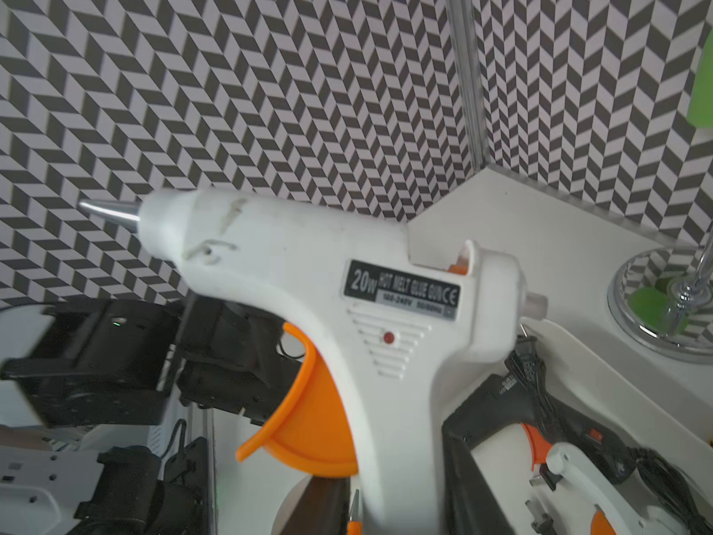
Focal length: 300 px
[request] Figure out the depth difference between the spot at pixel (474, 212) and the closer spot at pixel (628, 100)
(Unit: inches) Return JSON.
[reply] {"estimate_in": 8.5}
[request] Which is closer: the spot at pixel (432, 49), the spot at pixel (689, 42)? Return JSON.
[reply] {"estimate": "spot at pixel (689, 42)"}
[request] Estimate, in the real 3D scene, the distance from the spot at pixel (474, 212) to the spot at pixel (628, 100). (Unit: inches) Return JSON.
[reply] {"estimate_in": 10.2}
[request] What's the distance between the spot at pixel (689, 42) and the spot at pixel (260, 510) in inches? Return JSON.
[reply] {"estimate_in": 26.7}
[request] Give me the depth of the spot at pixel (91, 232). (Unit: inches) Return JSON.
[reply] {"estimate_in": 19.0}
[request] How far does the camera sit from the spot at pixel (96, 393) in inches? Return JSON.
[reply] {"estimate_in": 7.3}
[request] From this vantage point, how far off is the spot at pixel (260, 510) in inches? Return JSON.
[reply] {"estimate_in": 14.6}
